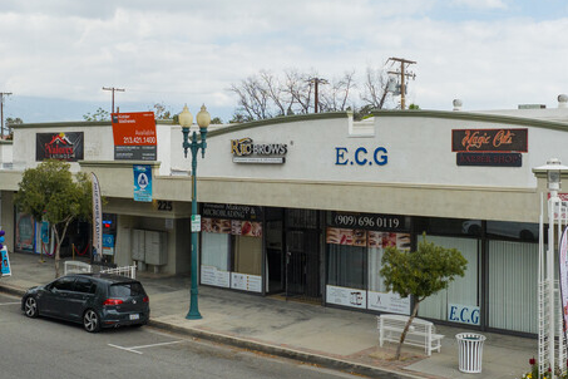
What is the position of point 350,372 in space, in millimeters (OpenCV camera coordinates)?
(1418, 3888, 15496)

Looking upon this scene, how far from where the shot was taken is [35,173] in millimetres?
25298

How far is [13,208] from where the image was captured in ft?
112

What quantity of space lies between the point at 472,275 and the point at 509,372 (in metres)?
4.15

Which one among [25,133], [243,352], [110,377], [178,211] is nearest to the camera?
[110,377]

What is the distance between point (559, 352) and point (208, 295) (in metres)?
12.7

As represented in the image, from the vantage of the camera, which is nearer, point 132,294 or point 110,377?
point 110,377

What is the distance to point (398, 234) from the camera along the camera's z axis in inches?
794

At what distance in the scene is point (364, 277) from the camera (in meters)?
21.1

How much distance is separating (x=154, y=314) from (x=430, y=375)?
894 cm

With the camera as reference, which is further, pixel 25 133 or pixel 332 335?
pixel 25 133

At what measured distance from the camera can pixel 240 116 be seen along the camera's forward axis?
250 feet

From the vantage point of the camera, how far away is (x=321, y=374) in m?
15.3

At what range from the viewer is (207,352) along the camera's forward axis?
17089mm

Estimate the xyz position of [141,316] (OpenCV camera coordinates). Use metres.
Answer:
(-3.78, 3.37, 19.32)

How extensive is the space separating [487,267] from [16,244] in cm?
2316

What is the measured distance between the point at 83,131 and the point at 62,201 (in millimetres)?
7558

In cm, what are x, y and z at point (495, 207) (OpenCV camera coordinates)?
(501, 43, 1722)

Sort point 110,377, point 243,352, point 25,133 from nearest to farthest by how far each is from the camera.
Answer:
point 110,377 → point 243,352 → point 25,133

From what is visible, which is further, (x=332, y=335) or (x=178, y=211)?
(x=178, y=211)

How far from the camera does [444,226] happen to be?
1925cm

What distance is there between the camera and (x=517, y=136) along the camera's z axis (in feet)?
59.5

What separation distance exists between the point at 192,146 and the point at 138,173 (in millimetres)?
6322
